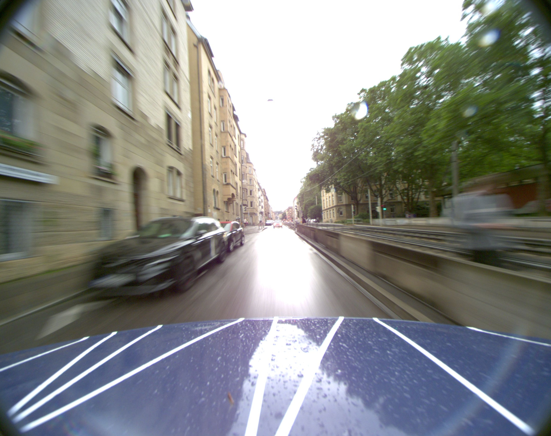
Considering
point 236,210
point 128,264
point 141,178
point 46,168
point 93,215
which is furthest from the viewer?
point 236,210

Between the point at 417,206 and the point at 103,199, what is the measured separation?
58998 mm

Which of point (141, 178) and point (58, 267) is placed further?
point (141, 178)

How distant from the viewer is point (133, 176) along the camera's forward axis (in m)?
9.73

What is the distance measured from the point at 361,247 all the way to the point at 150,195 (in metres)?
10.5

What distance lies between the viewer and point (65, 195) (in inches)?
241

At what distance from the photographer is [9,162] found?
484 cm

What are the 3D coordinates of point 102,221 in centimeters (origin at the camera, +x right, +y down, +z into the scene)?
(-688, 7, 766)

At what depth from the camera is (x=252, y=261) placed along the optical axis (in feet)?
25.5

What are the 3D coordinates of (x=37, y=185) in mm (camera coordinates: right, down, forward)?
(-6550, -938, 5297)

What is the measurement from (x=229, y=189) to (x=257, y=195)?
40865 mm

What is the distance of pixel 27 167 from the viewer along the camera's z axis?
5.19 meters

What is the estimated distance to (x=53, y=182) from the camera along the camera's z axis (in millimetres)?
5782

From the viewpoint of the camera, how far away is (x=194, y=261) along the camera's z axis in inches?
187

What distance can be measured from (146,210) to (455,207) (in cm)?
1169

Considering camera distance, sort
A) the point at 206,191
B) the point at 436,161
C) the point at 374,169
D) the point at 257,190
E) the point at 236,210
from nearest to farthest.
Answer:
1. the point at 206,191
2. the point at 436,161
3. the point at 374,169
4. the point at 236,210
5. the point at 257,190

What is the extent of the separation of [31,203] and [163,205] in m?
6.04

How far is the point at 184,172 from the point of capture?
46.4ft

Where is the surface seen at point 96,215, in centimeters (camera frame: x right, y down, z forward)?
(-662, -18, 711)

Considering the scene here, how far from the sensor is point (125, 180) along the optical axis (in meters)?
8.54

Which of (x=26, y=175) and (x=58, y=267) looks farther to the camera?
(x=58, y=267)

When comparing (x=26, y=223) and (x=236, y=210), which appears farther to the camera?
(x=236, y=210)

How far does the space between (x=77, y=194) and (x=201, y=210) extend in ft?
39.2
